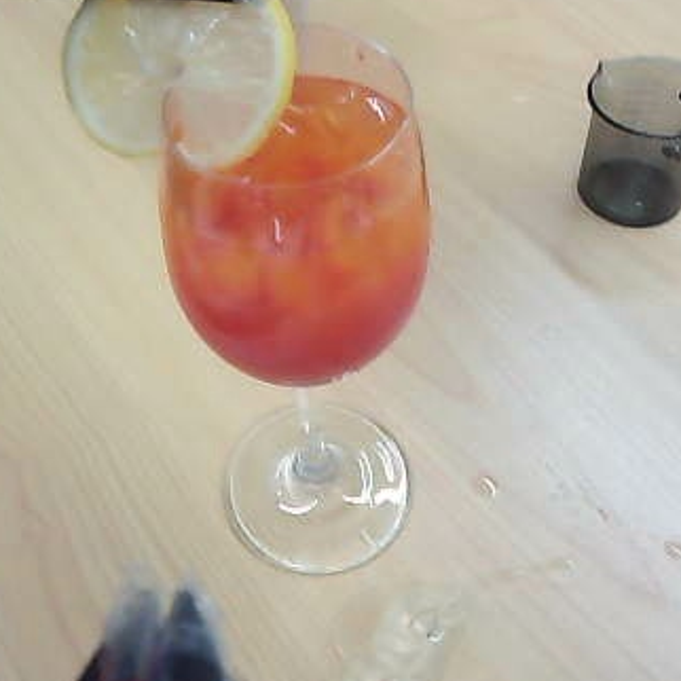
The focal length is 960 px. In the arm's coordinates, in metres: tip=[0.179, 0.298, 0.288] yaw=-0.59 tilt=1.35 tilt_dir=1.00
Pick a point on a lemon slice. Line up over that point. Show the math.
Lemon slice: at (136, 49)
Spot straight below the gripper: below the image
Error right in the image ≈ -0.027 m
Error up in the image ≈ 0.165 m
Image right, in the arm's axes = (cos(yaw), sin(yaw)) = (cos(-0.59), sin(-0.59)) = (0.831, -0.556)
Image up, in the arm's axes = (-sin(yaw), cos(yaw)) = (0.556, 0.831)
Move = error right × image right + error up × image up = -0.027 × (0.831, -0.556) + 0.165 × (0.556, 0.831) = (0.069, 0.152) m
Goal = tip + move = (0.179, 0.298) + (0.069, 0.152) = (0.248, 0.450) m
Distance to move = √(0.069² + 0.152²) = 0.167 m
Lined up already (within 0.02 m)? 0.167 ≥ 0.02, so no
